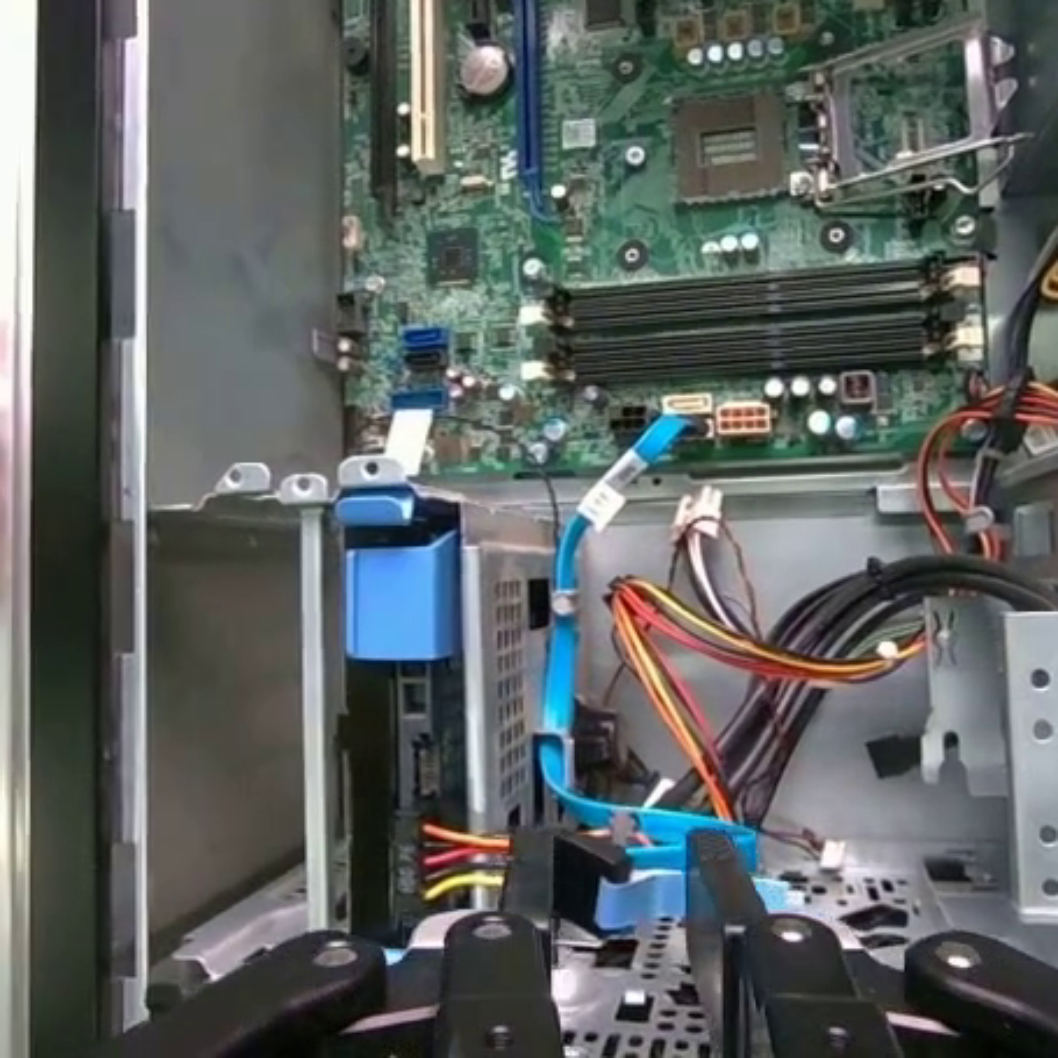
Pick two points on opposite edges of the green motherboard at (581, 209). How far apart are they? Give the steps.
Actual span ≈ 24.4 cm
Edge pixels: (347, 209), (977, 209)
Span in the image = 977 − 347 = 630 px
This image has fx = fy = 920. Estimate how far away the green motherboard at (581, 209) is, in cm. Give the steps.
Depth = focal length × actual span / span in the image = 920 × 24.4 / 630 = 35.6 cm
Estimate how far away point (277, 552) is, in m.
0.328
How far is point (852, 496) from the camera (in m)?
0.339
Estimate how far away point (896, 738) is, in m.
0.333
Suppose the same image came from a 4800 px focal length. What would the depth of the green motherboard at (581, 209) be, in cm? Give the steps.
Depth = focal length × actual span / span in the image = 4800 × 24.4 / 630 = 185.9 cm
